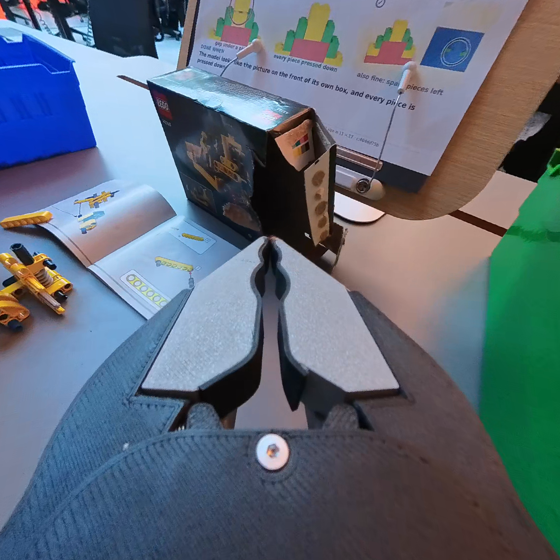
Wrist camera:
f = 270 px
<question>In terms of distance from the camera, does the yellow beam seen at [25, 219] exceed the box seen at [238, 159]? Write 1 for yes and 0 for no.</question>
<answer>1</answer>
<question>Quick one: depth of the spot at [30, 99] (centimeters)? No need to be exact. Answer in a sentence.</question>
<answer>From the lens, the spot at [30, 99] is about 29 centimeters away.</answer>
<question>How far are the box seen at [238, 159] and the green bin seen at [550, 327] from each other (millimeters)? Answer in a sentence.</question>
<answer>Measured point to point, the box seen at [238, 159] and the green bin seen at [550, 327] are 208 millimeters apart.</answer>
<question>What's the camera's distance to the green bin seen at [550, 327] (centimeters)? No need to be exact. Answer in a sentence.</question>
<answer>Measured from the camera, the green bin seen at [550, 327] is 14 centimeters away.</answer>
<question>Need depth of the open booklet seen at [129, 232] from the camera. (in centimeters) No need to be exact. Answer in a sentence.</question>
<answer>Along the camera's viewing axis, the open booklet seen at [129, 232] is 26 centimeters out.</answer>
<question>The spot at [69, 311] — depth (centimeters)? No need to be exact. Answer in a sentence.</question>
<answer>The camera sees the spot at [69, 311] at a depth of 20 centimeters.</answer>
